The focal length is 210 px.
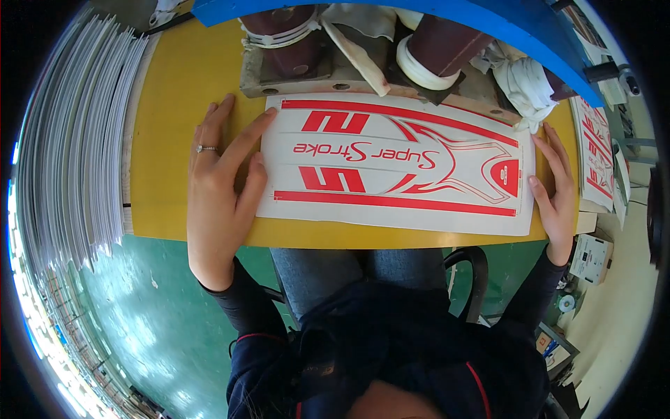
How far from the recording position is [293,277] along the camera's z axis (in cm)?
43.4

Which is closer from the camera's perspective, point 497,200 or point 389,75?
point 389,75

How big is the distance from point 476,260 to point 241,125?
0.498 metres

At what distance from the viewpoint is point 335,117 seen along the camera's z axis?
179mm

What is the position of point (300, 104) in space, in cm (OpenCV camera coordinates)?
(-3.5, -10.3, 17.7)

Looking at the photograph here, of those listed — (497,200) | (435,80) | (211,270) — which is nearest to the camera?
(435,80)

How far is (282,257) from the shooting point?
432 mm

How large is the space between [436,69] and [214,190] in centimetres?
18.7

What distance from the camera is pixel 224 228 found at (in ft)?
0.517

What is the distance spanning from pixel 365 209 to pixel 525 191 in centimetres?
20.8

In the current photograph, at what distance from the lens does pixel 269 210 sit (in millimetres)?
187

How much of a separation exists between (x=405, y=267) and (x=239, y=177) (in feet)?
1.154

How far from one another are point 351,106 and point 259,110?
9.1cm

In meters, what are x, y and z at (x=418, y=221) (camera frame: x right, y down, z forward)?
(0.076, 0.005, 0.192)

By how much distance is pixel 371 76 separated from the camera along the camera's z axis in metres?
0.122

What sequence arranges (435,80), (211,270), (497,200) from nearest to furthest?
(435,80), (211,270), (497,200)

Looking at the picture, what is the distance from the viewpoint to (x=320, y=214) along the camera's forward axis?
7.43 inches

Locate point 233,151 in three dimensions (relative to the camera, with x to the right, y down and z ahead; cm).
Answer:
(-8.5, -5.2, 15.3)

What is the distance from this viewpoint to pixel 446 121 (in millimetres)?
179

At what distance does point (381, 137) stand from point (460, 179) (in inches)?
3.53

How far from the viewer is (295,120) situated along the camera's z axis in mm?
179

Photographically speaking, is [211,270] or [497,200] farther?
[497,200]
